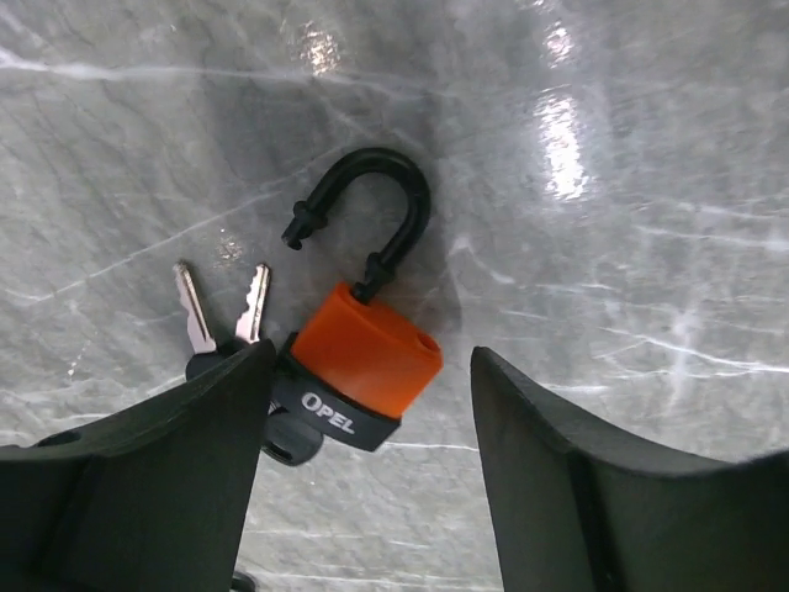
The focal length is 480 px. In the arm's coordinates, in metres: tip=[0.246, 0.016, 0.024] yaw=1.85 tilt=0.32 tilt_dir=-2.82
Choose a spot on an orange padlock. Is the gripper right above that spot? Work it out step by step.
Orange padlock: at (358, 339)
Spot straight below the gripper: (373, 356)
Offset right in the picture: about -0.004 m
Offset up in the picture: about 0.008 m
Picture right, in the arm's axes = (cos(yaw), sin(yaw)) = (cos(1.85), sin(1.85)) = (-0.276, 0.961)
Picture up, in the arm's axes = (-sin(yaw), cos(yaw)) = (-0.961, -0.276)
Move = offset right * picture right + offset up * picture up = -0.004 * (-0.276, 0.961) + 0.008 * (-0.961, -0.276) = (-0.007, -0.006) m
Target = tip + move = (0.246, 0.016) + (-0.007, -0.006) = (0.239, 0.010) m
Distance to move = sqrt((-0.007)^2 + (-0.006)^2) = 0.009 m
Lined up (within 0.02 m)? 0.009 < 0.02, so yes
